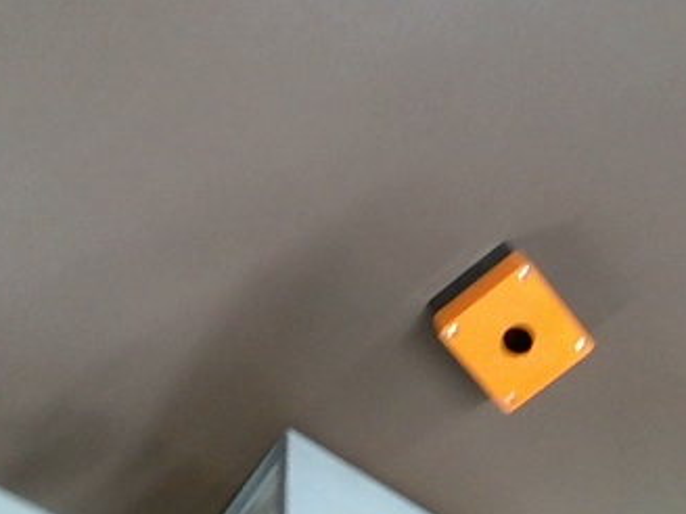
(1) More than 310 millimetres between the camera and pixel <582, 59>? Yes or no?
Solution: yes
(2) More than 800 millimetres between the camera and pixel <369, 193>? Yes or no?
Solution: no
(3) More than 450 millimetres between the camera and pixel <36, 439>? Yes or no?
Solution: yes
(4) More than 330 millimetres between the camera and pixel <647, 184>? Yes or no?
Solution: yes
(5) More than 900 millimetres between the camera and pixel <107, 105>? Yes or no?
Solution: no
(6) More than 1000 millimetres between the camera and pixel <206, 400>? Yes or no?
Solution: no
